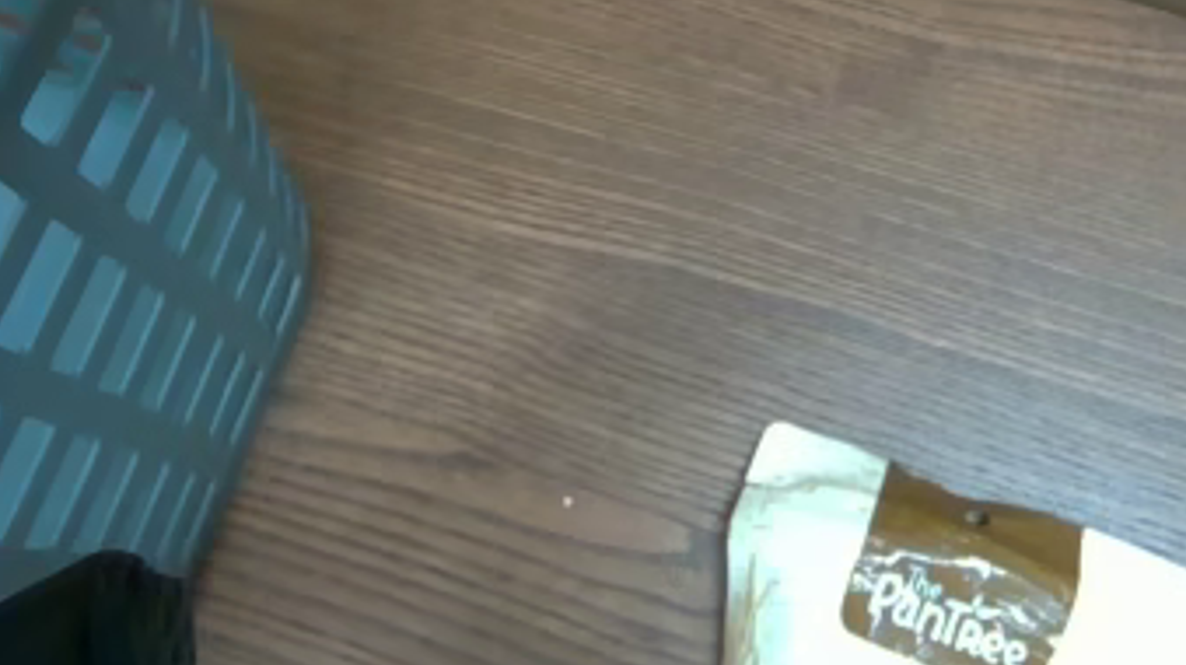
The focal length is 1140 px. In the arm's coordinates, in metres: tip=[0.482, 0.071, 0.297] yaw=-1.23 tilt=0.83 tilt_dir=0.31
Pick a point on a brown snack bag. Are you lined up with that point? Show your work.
Brown snack bag: pixel (963, 638)
Going straight down, the gripper lands at: (686, 658)
Gap right in the picture: about 0.086 m
Gap up in the picture: about 0.006 m
Picture right, in the arm's axes = (cos(yaw), sin(yaw)) = (cos(-1.23), sin(-1.23)) = (0.334, -0.942)
Picture up, in the arm's axes = (-sin(yaw), cos(yaw)) = (0.942, 0.334)
Move = gap right * picture right + gap up * picture up = 0.086 * (0.334, -0.942) + 0.006 * (0.942, 0.334) = (0.034, -0.079) m
Goal = tip + move = (0.482, 0.071) + (0.034, -0.079) = (0.516, -0.008) m
Length of the move = sqrt(0.034^2 + (-0.079)^2) = 0.086 m
Lined up (within 0.02 m)? 0.086 >= 0.02, so no
